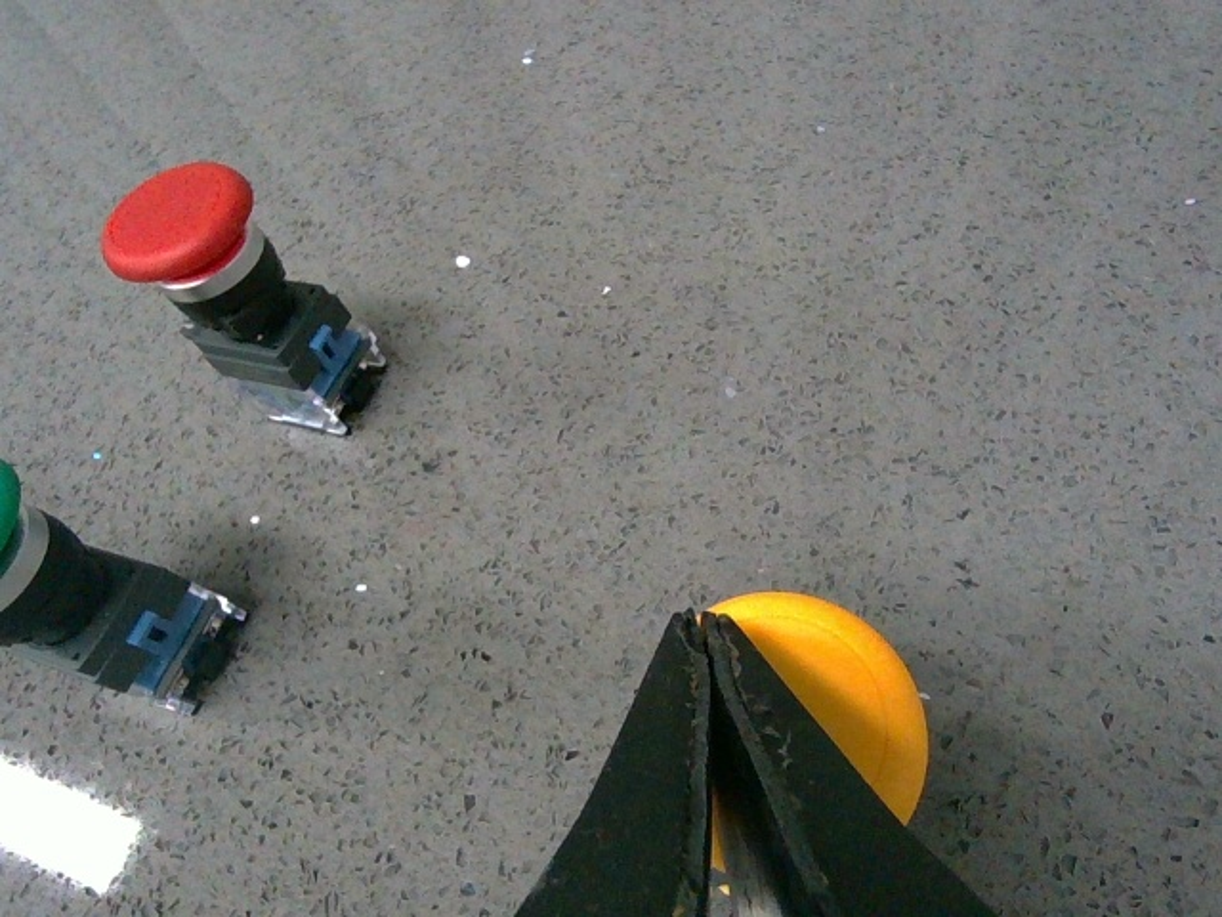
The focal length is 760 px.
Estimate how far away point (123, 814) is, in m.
0.187
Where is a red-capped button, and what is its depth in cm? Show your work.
Position in the image: (180, 224)
Opposite edges: (101, 242), (253, 204)
Apparent size = √((253 - 101)² + (242 - 204)²) = 157 px
Actual size ≈ 3.7 cm
Distance = focal length × actual size / apparent size = 760 × 3.7 / 157 = 17.9 cm
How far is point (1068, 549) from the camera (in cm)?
18.0
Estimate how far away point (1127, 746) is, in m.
0.158
